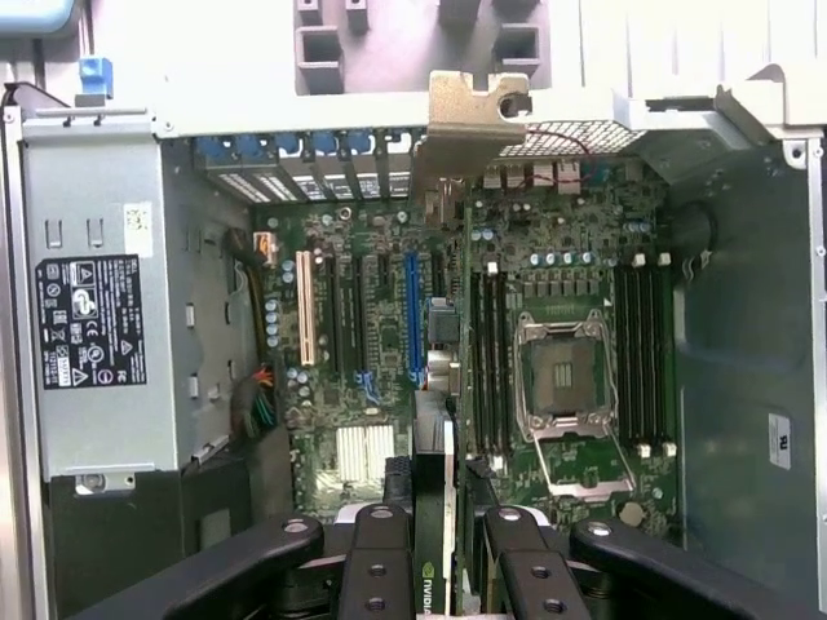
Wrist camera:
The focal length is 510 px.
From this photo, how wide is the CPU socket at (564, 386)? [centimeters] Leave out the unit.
7.7
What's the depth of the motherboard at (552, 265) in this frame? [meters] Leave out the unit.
0.399
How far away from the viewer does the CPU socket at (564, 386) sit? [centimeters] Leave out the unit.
40.0
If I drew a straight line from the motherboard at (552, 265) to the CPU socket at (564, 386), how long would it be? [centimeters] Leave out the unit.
9.6
